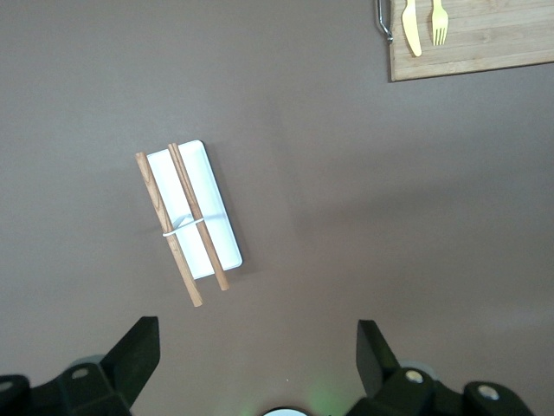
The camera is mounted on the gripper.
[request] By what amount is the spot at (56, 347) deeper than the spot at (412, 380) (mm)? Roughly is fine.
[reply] Approx. 547 millimeters
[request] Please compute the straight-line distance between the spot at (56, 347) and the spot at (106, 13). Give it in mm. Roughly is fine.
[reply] Approx. 615 millimeters
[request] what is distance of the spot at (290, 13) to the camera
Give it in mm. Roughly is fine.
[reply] Approx. 551 millimeters
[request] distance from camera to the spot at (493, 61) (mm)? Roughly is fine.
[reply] Approx. 573 millimeters
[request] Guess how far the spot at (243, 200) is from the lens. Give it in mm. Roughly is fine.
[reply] Approx. 611 millimeters
